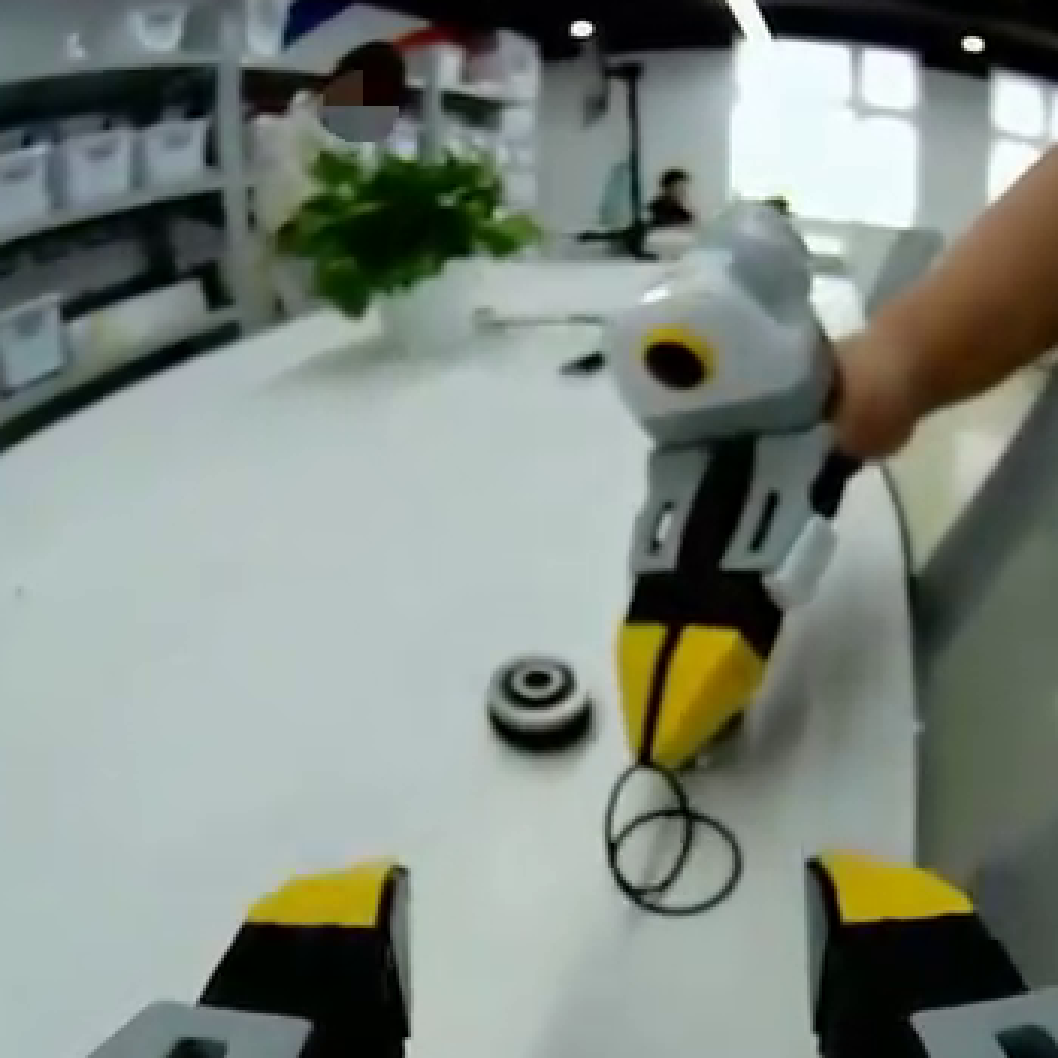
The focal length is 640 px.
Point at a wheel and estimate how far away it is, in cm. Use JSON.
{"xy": [542, 699], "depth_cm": 24.9}
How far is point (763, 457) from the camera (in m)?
0.236
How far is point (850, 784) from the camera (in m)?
0.227
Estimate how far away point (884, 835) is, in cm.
20.6
